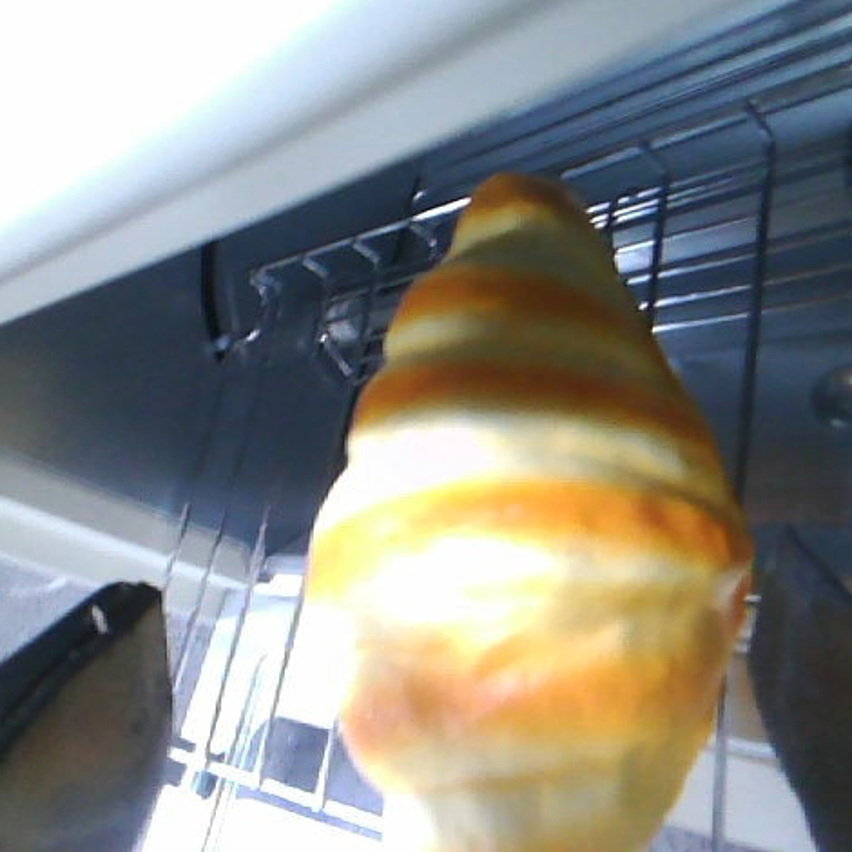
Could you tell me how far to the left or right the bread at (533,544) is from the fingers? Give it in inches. 0.4 in right
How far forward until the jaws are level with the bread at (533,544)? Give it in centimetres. around 1.0 cm
